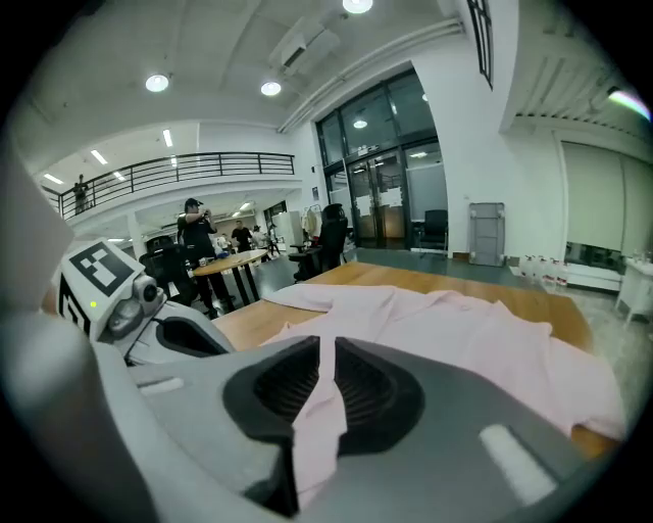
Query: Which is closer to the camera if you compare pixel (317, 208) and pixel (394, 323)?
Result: That would be pixel (394, 323).
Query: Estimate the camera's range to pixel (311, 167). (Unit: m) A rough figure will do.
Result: 4.7m.
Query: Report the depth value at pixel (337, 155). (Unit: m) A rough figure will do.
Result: It's roughly 4.3m from the lens.
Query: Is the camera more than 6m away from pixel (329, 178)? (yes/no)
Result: no
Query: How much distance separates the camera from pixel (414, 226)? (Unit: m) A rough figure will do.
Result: Roughly 3.4m.
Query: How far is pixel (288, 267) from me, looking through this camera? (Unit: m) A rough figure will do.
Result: Roughly 3.8m from the viewpoint.
